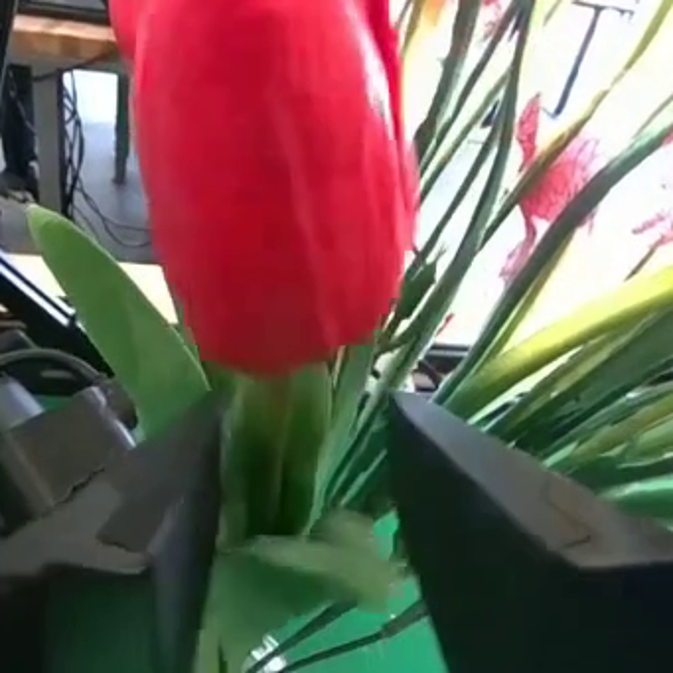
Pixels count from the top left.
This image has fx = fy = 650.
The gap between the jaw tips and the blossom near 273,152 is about 0.050 meters.
